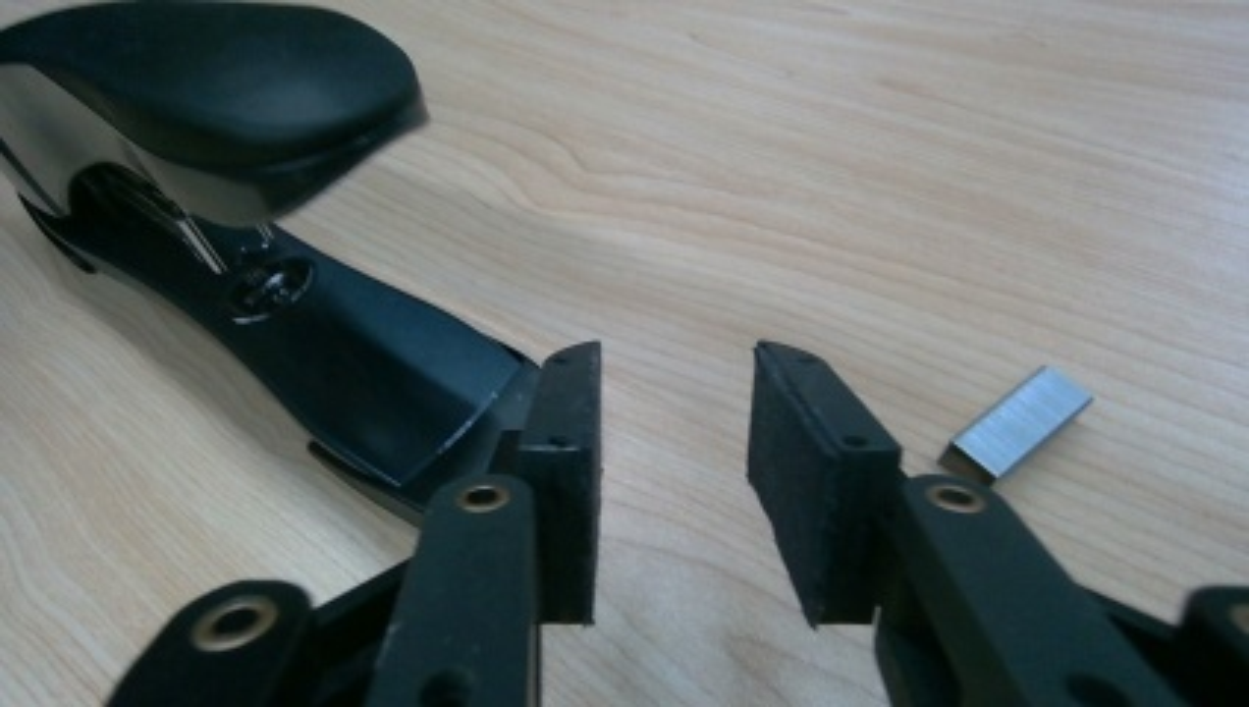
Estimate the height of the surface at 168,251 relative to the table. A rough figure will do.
0.02 m
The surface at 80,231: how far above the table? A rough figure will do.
0.02 m
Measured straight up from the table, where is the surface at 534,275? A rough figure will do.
0.00 m
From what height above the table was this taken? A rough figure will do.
0.14 m
